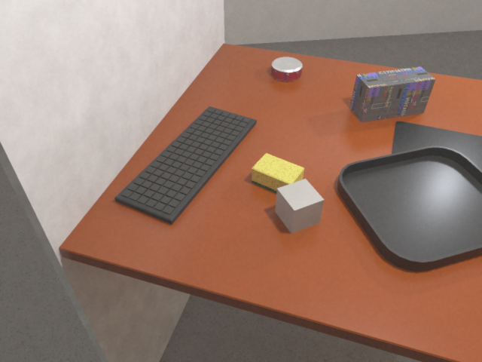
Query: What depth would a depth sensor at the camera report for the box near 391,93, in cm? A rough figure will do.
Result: 96
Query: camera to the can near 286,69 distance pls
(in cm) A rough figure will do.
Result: 112
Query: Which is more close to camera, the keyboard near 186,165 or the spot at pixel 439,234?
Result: spot at pixel 439,234
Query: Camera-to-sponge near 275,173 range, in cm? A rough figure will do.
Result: 80
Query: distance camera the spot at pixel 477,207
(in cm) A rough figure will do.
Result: 78
